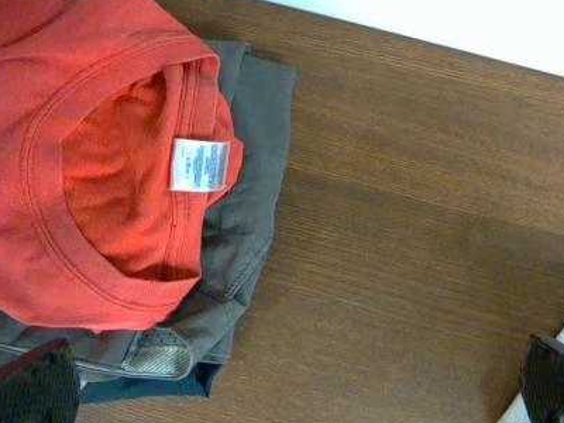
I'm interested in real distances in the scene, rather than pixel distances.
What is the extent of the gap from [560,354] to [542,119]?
39.4 cm

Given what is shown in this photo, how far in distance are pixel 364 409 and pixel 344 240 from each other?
0.454 feet

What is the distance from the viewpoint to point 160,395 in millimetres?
338

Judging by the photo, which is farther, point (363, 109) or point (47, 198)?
point (363, 109)

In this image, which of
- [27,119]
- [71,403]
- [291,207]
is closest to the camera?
[71,403]

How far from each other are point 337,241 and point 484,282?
0.432ft

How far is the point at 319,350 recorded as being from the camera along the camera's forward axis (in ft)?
1.243

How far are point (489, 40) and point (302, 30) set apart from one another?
16.8cm

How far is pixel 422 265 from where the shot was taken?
0.389m

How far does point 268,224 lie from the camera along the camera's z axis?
0.336 m

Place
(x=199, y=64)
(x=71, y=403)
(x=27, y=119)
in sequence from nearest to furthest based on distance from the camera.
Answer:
(x=71, y=403) → (x=27, y=119) → (x=199, y=64)

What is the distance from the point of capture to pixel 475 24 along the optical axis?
1.235ft

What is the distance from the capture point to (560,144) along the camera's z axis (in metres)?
0.405

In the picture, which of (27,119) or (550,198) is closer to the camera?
(27,119)

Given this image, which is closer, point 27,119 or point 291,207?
point 27,119

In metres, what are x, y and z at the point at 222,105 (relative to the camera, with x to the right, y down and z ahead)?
(-0.043, -0.077, 0.331)

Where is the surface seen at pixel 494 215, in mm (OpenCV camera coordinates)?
(188, 3, 396)

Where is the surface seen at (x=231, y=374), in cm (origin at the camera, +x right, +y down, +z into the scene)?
(-4.0, 13.2, 37.6)

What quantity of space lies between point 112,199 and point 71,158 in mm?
37

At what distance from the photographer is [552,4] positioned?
1.081 ft

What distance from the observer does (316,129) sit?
0.405m

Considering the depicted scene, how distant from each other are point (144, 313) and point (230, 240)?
2.98 inches

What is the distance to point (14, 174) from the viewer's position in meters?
0.285
